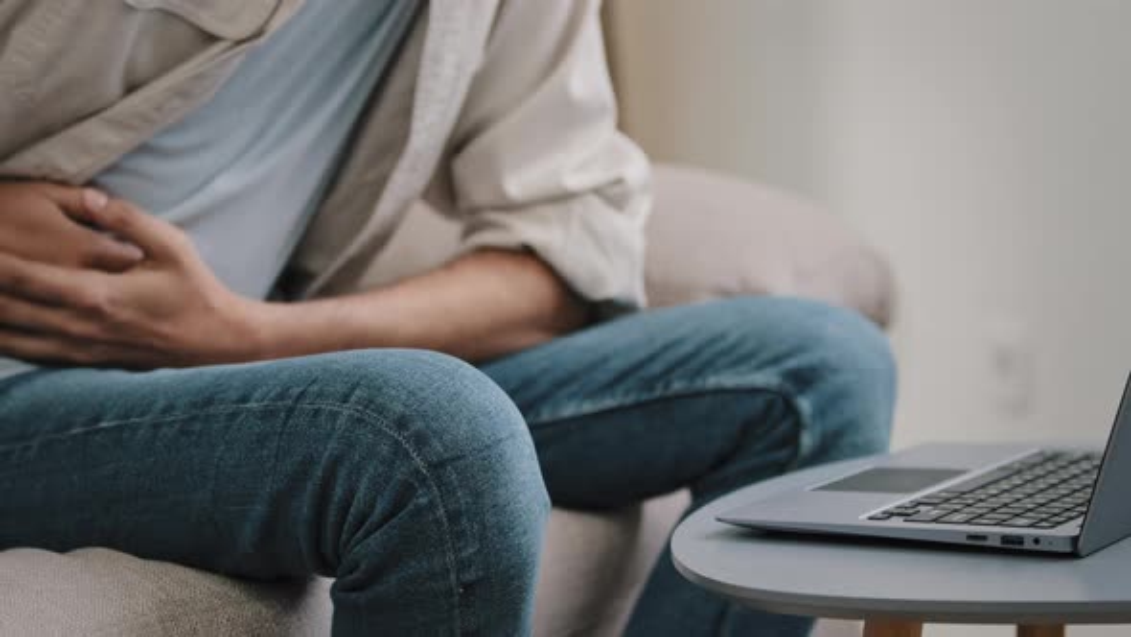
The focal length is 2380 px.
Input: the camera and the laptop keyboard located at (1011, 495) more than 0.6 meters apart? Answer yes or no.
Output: yes
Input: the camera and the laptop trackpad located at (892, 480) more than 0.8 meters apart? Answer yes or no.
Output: yes
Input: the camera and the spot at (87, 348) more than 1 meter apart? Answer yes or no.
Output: yes
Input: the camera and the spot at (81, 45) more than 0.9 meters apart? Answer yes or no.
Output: yes
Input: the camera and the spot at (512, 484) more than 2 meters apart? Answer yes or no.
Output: no
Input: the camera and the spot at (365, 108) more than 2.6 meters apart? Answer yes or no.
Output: no
